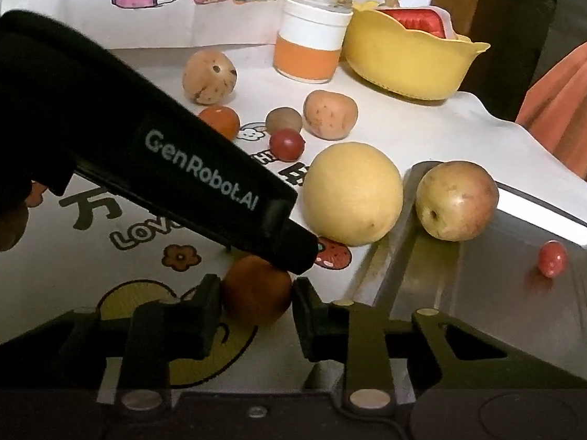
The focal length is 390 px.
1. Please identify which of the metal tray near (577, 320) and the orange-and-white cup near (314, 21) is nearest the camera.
the metal tray
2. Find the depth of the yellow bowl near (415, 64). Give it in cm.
41.8 centimeters
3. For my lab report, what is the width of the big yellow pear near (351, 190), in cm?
5.5 centimeters
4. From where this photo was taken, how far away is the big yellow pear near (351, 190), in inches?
7.6 inches
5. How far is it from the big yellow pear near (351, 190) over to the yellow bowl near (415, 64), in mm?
305 millimeters
